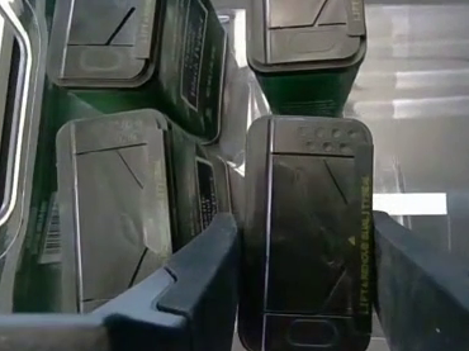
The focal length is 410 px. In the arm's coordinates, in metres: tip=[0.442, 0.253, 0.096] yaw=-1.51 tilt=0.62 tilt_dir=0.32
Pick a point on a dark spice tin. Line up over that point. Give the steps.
Dark spice tin: pixel (307, 242)
Where the gripper would land: (301, 235)
Error right in the image ~ 0.003 m
Error up in the image ~ -0.003 m
Image right, in the arm's axes = (cos(yaw), sin(yaw)) = (cos(-1.51), sin(-1.51)) = (0.061, -0.998)
Image up, in the arm's axes = (-sin(yaw), cos(yaw)) = (0.998, 0.061)
Move = error right * image right + error up * image up = 0.003 * (0.061, -0.998) + (-0.003) * (0.998, 0.061) = (-0.003, -0.003) m
Target = tip + move = (0.442, 0.253) + (-0.003, -0.003) = (0.439, 0.250) m
Length of the move = sqrt((-0.003)**2 + (-0.003)**2) = 0.004 m
Lined up before the move (within 0.02 m)? 0.004 < 0.02, so yes
